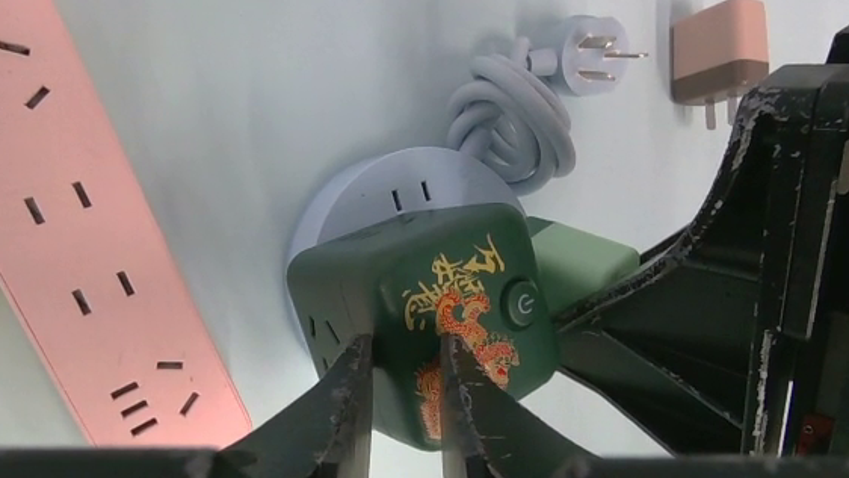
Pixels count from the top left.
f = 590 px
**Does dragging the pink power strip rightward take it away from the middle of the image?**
no

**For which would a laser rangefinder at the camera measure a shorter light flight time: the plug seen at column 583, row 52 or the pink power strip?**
the pink power strip

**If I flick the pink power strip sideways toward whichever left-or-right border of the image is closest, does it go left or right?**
left

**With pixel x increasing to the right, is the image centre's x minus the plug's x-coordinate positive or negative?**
negative

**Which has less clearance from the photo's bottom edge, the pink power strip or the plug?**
the pink power strip

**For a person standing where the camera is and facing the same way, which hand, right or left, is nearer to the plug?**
right

